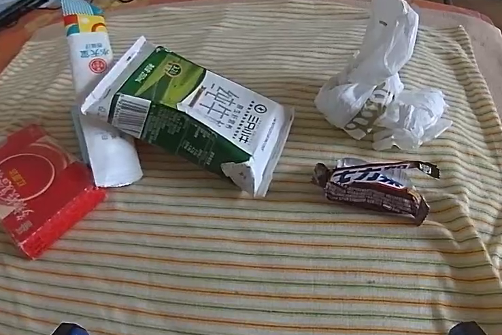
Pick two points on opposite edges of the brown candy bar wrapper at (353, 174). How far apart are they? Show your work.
Physical size: about 7.2 cm
Opposite edges: (316, 164), (417, 192)
Size in pixels = sqrt((417 - 316)^2 + (192 - 164)^2) = 105 px
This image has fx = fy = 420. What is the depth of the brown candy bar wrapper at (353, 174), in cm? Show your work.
Distance from the camera = focal length * physical size / size in pixels = 420 * 7.2 / 105 = 28.8 cm
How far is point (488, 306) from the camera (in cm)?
22.1
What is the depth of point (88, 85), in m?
0.292
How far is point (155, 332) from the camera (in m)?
0.229
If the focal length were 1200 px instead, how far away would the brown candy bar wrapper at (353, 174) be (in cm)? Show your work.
Distance from the camera = focal length * physical size / size in pixels = 1200 * 7.2 / 105 = 82.3 cm
